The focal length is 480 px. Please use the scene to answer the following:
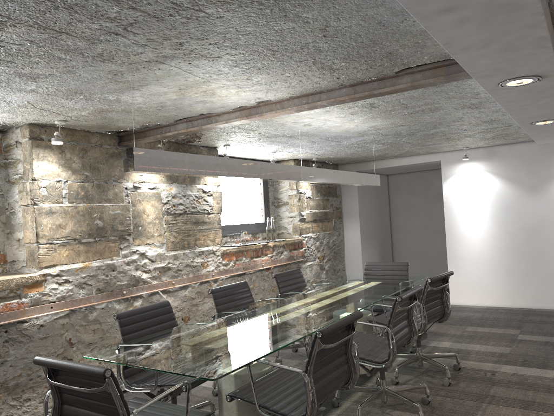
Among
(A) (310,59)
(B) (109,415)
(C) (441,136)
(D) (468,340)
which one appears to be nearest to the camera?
(B) (109,415)

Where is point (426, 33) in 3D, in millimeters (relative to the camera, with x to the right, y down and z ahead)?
(671, -781, 2153)

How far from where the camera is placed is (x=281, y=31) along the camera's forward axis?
2.02 metres

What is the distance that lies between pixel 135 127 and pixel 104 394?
236cm

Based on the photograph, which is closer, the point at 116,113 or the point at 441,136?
the point at 116,113

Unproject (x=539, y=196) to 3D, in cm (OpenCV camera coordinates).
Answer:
(335, -14, 612)

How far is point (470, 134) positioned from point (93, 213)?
154 inches

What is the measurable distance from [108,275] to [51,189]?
0.82 m

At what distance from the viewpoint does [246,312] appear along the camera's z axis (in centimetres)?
342

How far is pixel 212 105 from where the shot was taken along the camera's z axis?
3257 millimetres

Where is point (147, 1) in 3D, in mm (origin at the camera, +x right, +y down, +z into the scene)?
(-453, -722, 1683)

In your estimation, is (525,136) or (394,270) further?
(525,136)

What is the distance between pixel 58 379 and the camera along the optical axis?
2.08 m

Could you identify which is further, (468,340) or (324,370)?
(468,340)

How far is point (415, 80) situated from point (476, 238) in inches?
174

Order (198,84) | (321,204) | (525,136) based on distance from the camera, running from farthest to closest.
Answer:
(321,204) → (525,136) → (198,84)

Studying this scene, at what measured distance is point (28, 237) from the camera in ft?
11.3

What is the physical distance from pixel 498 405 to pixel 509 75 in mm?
2208

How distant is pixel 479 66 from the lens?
7.31ft

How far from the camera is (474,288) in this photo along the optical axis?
6570mm

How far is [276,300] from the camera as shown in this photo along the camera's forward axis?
383cm

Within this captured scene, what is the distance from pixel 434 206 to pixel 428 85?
582 centimetres

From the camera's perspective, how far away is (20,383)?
3266 millimetres
